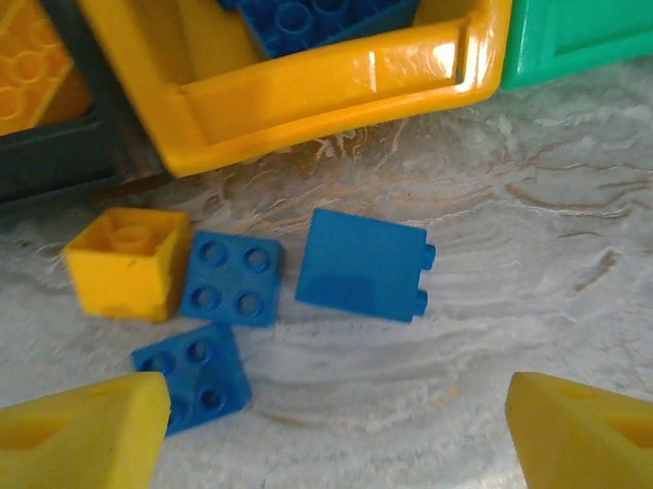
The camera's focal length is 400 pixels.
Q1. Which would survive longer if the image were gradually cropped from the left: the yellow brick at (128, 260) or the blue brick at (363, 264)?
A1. the blue brick

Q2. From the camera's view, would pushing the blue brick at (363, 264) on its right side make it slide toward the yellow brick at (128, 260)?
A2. yes

